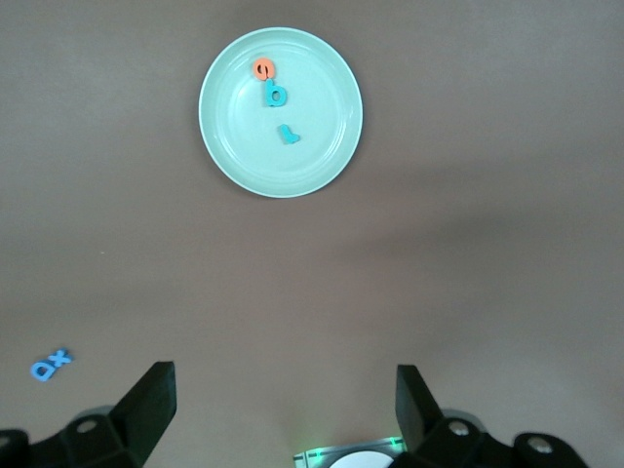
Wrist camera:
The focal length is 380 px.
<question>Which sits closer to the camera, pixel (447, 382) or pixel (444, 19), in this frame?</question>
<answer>Pixel (444, 19).</answer>
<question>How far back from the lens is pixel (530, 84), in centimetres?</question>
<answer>49.3 centimetres.</answer>
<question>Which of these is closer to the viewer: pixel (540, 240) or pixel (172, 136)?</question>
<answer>Pixel (172, 136).</answer>
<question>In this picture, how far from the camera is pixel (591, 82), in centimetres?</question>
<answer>49.7 centimetres.</answer>
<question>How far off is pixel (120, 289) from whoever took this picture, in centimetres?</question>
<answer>54.0 centimetres.</answer>
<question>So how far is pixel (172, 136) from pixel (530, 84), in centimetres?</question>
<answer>47.3 centimetres.</answer>
